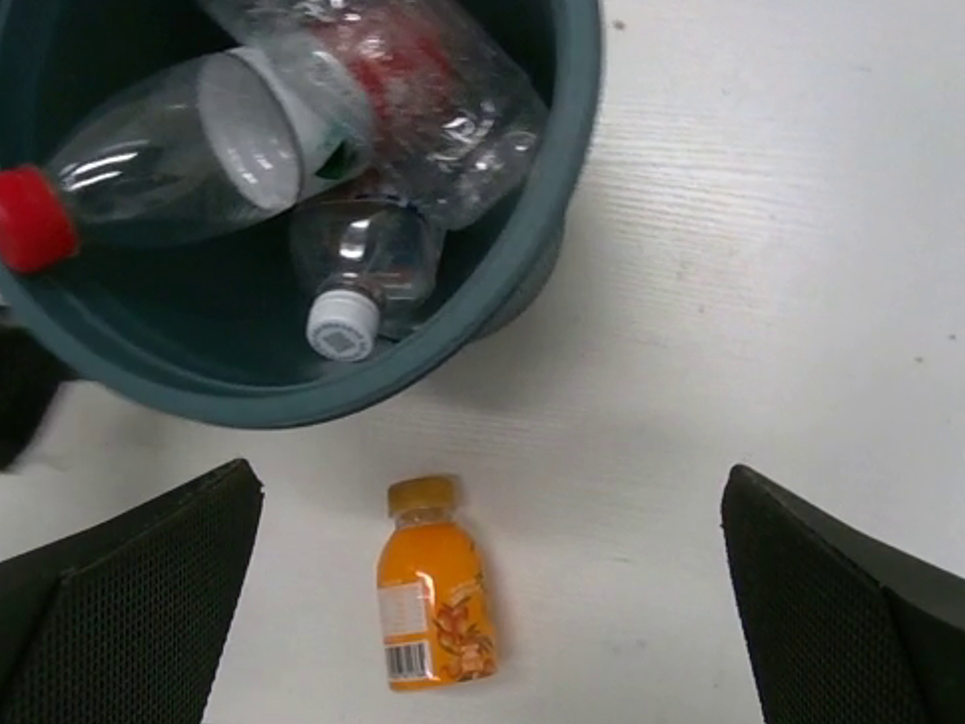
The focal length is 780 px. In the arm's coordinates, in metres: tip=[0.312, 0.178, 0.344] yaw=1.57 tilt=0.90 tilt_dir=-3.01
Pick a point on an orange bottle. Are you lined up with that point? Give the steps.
Orange bottle: at (433, 603)
Where the gripper would land if it went straight down: (603, 418)
Error right in the image ~ -0.089 m
Error up in the image ~ -0.101 m
Image right, in the arm's axes = (cos(yaw), sin(yaw)) = (cos(1.57), sin(1.57)) = (0.001, 1.000)
Image up, in the arm's axes = (-sin(yaw), cos(yaw)) = (-1.000, 0.001)
Move = error right * image right + error up * image up = -0.089 * (0.001, 1.000) + (-0.101) * (-1.000, 0.001) = (0.101, -0.089) m
Goal = tip + move = (0.312, 0.178) + (0.101, -0.089) = (0.413, 0.089) m
Distance to move = sqrt(0.101**2 + (-0.089)**2) = 0.135 m
Lined up (within 0.02 m)? 0.135 >= 0.02, so no
